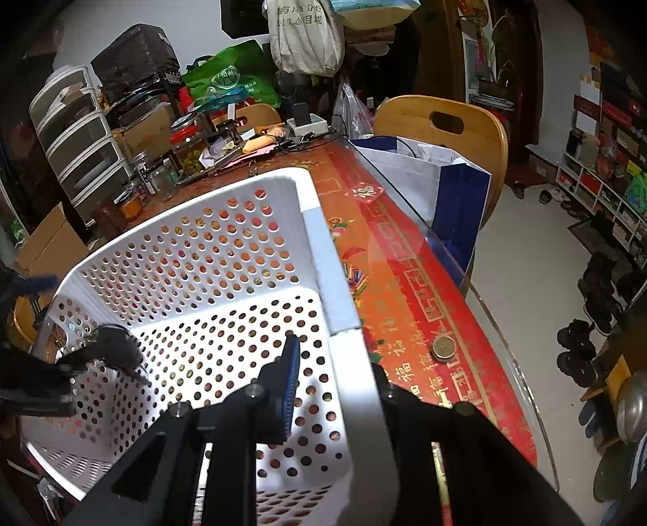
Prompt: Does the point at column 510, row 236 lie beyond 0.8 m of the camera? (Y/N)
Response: Y

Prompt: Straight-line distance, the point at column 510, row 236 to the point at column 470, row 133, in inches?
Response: 48.1 in

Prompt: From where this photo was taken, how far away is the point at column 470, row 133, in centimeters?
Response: 39.4 cm

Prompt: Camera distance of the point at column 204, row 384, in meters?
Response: 0.192 m

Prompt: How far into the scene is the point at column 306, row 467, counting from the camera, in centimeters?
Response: 13.7 cm

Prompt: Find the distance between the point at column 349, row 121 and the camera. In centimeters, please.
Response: 70.3 cm

